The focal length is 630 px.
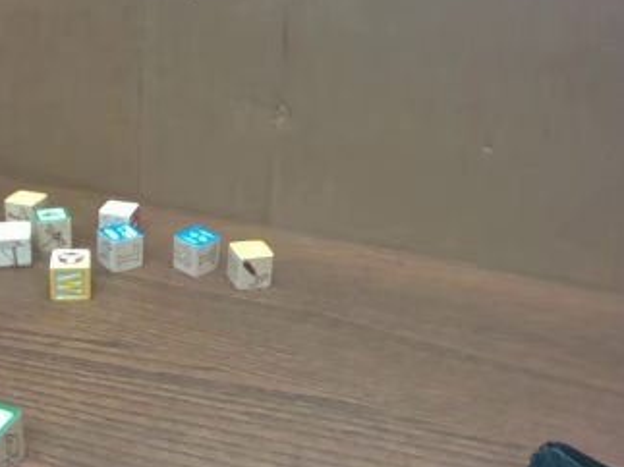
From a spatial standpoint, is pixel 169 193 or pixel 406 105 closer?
pixel 406 105

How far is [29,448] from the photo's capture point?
0.329 m

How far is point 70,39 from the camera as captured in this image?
2.078 ft

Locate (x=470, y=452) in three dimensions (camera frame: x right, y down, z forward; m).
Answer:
(0.092, 0.130, 0.384)

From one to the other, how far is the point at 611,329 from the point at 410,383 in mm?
208

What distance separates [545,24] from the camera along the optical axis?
1.782 ft

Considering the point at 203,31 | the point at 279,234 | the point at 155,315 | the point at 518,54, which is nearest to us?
the point at 155,315

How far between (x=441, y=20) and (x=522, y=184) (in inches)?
6.44

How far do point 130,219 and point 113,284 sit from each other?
0.082 meters

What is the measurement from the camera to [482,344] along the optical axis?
19.69 inches

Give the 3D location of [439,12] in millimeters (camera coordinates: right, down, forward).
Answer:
(106, -188, 555)

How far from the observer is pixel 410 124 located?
595 mm

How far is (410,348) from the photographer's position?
48.0cm

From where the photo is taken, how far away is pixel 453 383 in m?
0.446

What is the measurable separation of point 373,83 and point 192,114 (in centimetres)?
18.5

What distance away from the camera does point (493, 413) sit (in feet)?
1.388

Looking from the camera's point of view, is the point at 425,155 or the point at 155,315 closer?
the point at 155,315

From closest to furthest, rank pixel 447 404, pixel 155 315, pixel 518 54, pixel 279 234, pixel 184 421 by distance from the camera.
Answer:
pixel 184 421, pixel 447 404, pixel 155 315, pixel 518 54, pixel 279 234

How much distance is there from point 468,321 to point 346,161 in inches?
7.57

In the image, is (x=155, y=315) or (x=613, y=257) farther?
(x=613, y=257)

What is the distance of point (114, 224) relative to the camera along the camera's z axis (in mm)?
531

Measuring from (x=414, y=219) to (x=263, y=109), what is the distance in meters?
0.182

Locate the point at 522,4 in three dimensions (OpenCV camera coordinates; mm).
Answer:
(169, -187, 541)
